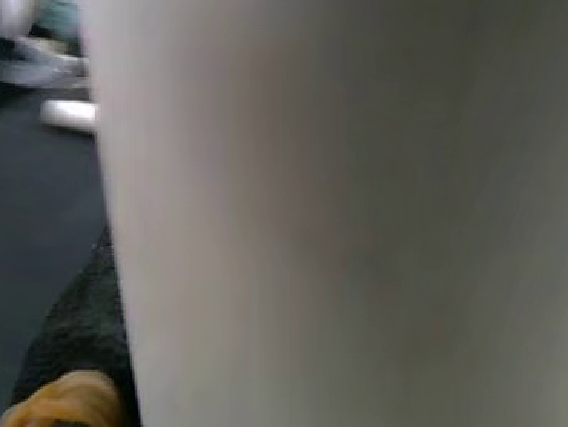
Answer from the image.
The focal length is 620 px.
Query: depth from camera for the leg located at (370,140)
Use a full sentence.
Result: Relative to the camera, the leg located at (370,140) sits at a depth of 0.046 m.
Query: Estimate the true distance between the leg located at (370,140) and the surface at (37,421). Use a full sentence.
Result: Going straight from the leg located at (370,140) to the surface at (37,421) covers 0.047 m.
Query: Is the surface at (194,309) in excess of 0.041 m from the lens? Yes or no?
Result: Yes
Query: What's the straight distance from the surface at (384,186) over to the surface at (194,309)? Use a full sentence.
Result: The surface at (384,186) and the surface at (194,309) are 0.021 m apart.
